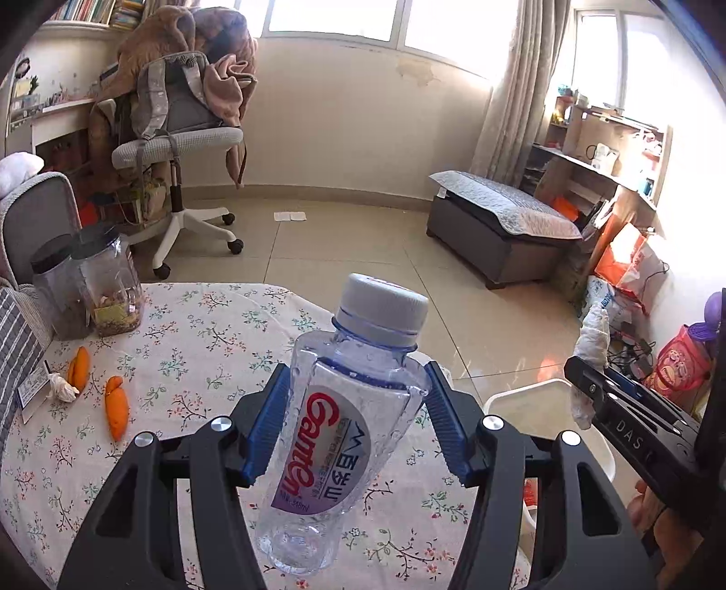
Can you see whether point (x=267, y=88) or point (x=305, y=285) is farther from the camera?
point (x=267, y=88)
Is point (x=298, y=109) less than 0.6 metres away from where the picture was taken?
no
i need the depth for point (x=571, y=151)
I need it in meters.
around 1.30 metres
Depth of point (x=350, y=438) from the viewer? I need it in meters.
around 0.09 metres
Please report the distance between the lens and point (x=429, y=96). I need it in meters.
around 1.34 metres
